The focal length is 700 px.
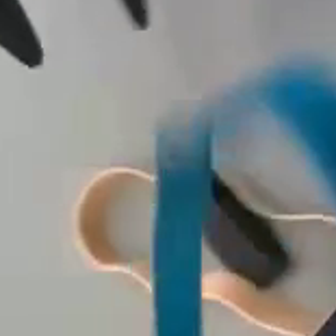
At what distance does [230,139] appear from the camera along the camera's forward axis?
31.8 centimetres

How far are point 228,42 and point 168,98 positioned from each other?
1.52 inches

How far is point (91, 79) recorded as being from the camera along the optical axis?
35.7 cm

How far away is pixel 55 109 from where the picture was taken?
1.197 ft

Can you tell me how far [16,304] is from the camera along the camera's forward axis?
36.2cm

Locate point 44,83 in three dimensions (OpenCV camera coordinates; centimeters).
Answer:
(-5.8, -4.1, 37.0)

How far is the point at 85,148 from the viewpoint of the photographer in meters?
0.35

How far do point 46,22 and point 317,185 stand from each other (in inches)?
6.46

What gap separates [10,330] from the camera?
0.36m

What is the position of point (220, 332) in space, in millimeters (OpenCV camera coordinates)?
(23, 73, 309)

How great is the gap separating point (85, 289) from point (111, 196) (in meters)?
0.05

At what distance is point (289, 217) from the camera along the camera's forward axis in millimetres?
300

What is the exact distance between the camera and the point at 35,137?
0.37 meters

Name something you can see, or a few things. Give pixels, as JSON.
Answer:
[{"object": "teal-blue band", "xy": [181, 280]}]
